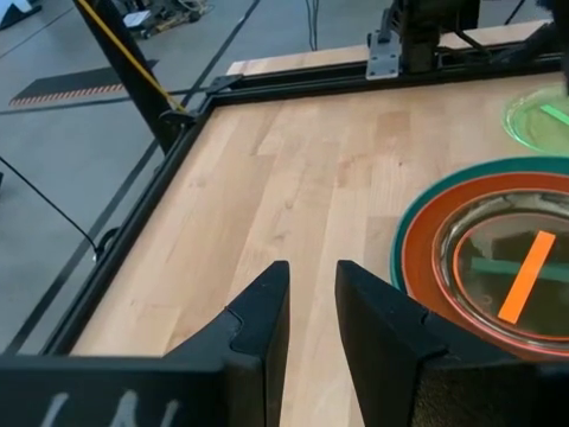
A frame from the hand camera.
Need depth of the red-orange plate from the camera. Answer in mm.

~343 millimeters

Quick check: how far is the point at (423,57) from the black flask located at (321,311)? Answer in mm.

Can't see any black flask

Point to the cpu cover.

No cpu cover in this image

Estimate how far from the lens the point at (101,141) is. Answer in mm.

~2948 millimeters

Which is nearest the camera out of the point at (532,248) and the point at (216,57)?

The point at (532,248)

